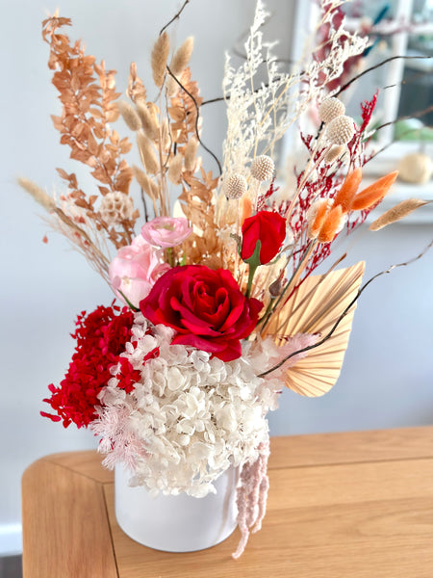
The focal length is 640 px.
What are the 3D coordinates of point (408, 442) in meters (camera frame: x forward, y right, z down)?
(1.14, 0.34, 0.27)

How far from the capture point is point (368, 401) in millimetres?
1722

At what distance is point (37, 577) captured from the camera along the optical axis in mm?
799

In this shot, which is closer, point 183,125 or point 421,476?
point 183,125

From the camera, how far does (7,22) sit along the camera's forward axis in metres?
1.17

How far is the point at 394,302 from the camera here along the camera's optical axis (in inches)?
63.9

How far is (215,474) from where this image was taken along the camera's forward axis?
2.36 ft

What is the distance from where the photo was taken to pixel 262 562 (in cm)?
85

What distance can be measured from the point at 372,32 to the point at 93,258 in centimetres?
96

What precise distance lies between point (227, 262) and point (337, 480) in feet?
1.50

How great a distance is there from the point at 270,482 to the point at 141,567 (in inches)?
10.7

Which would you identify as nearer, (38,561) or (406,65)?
(38,561)

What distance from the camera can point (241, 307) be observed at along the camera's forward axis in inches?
26.4

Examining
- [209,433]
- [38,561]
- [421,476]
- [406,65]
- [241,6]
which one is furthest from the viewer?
[406,65]

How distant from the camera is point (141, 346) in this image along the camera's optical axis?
0.69 meters

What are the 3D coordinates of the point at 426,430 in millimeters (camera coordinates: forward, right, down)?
(1188, 391, 262)

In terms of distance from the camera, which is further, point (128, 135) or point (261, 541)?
point (128, 135)

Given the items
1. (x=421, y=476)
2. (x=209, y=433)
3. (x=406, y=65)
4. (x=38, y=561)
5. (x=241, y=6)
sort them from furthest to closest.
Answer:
(x=406, y=65)
(x=241, y=6)
(x=421, y=476)
(x=38, y=561)
(x=209, y=433)

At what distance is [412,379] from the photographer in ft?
5.69

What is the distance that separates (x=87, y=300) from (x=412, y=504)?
782 mm

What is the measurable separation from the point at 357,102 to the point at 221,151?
371 millimetres

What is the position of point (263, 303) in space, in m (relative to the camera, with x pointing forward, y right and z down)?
(0.72, 0.05, 0.02)

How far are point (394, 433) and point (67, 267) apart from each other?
739 millimetres
